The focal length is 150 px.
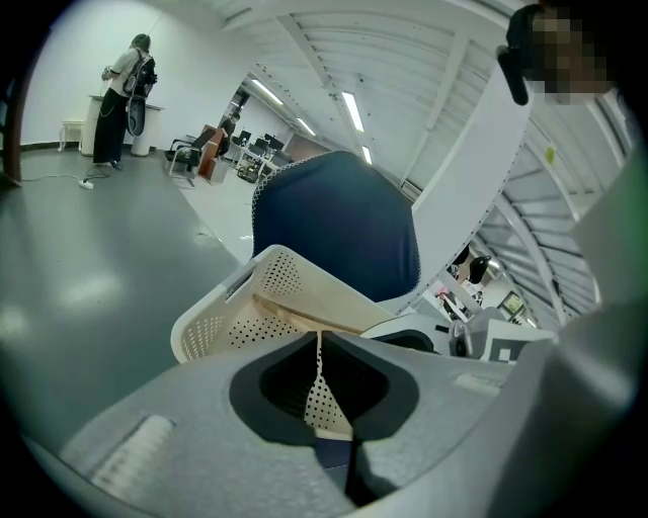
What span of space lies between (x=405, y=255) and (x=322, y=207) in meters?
0.255

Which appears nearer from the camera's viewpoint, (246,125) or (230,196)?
(230,196)

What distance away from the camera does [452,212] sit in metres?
0.450

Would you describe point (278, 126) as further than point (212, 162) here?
Yes

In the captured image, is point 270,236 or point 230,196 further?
point 230,196

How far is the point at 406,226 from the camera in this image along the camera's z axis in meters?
0.383

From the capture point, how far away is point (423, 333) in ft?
0.440

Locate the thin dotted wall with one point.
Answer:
(319, 391)

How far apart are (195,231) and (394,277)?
4.436 ft

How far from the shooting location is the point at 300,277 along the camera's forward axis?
0.324 m

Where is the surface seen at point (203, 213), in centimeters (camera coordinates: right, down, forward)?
(-161.9, -58.4, 173.9)

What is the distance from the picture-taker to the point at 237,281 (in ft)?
0.589

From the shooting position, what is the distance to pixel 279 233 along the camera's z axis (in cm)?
32.2

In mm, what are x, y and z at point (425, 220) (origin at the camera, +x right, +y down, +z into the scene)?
(383, -135, 490)

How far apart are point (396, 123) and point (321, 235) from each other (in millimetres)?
3681

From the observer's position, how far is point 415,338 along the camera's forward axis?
140 millimetres

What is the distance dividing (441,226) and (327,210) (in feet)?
1.502

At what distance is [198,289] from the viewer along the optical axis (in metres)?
0.702
